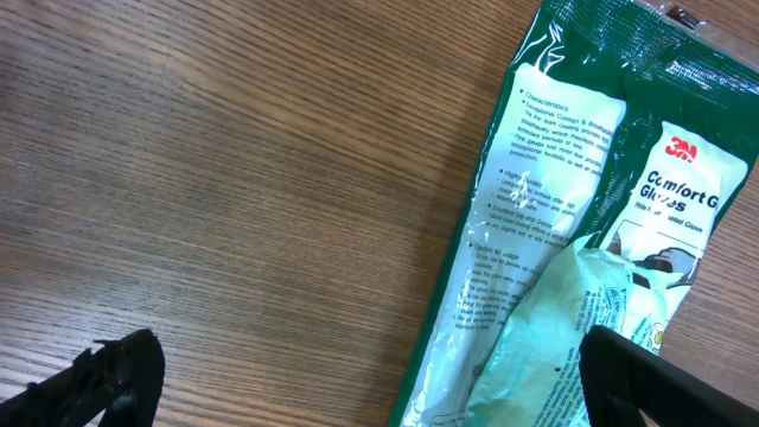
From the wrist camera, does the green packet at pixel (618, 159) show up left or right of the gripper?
Right.
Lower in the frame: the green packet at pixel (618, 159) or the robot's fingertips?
The robot's fingertips.
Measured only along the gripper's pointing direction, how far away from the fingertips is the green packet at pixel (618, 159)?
Roughly 90 mm.
